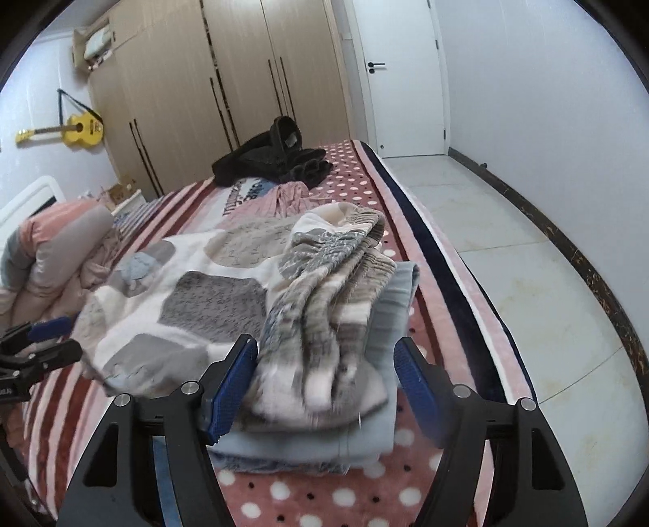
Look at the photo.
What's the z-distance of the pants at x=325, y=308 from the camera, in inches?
Maybe 4.4 inches.
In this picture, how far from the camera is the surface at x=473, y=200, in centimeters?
Around 146.4 centimeters.
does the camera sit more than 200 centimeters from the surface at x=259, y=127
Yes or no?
No
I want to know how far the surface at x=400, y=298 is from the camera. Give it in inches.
6.7 inches, roughly.
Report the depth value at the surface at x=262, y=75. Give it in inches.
50.4 inches or so.
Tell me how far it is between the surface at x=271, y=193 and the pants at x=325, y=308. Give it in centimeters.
I get 49.5 centimeters.
